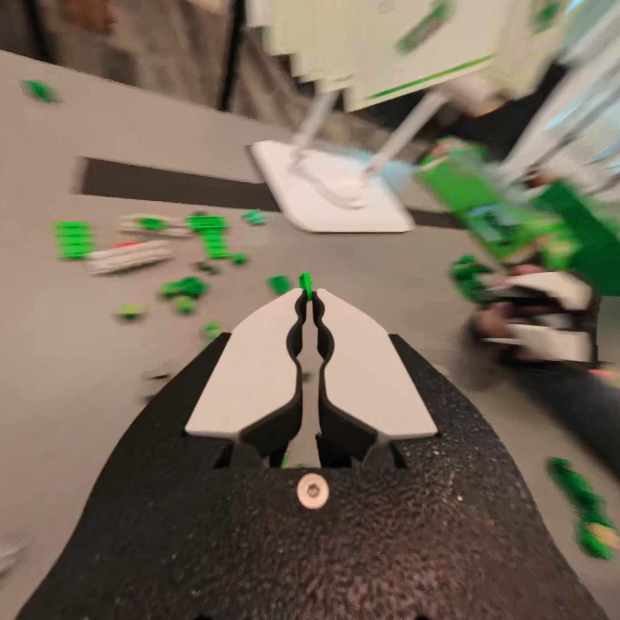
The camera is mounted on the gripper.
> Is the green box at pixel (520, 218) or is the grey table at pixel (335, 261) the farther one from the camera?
The green box.
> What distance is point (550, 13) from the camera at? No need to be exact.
About 27 cm.
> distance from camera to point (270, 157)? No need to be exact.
About 34 cm.
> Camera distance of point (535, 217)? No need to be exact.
About 50 cm.
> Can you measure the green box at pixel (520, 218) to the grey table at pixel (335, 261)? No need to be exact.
About 40 cm.
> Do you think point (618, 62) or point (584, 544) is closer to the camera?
Point (584, 544).
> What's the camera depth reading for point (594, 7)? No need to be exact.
About 263 cm.
